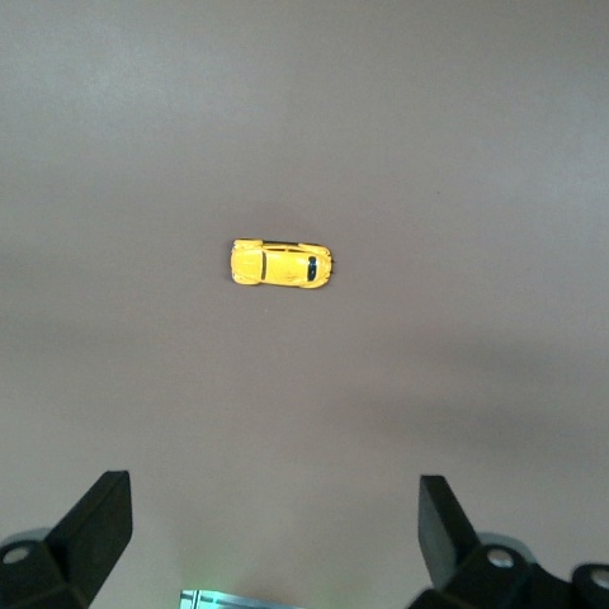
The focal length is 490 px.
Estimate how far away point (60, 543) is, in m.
0.115
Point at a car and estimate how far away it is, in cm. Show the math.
Pixel: (282, 264)
Endpoints: (229, 260), (332, 267)
Span in pixels = √((332 - 229)² + (267 - 260)²) = 103 px
Physical span ≈ 10.6 cm
Distance from the camera = focal length × physical span / span in pixels = 490 × 10.6 / 103 = 50.4 cm
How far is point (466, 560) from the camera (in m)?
0.111
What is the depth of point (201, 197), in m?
0.520
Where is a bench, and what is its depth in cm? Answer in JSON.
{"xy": [536, 154], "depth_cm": 49.9}
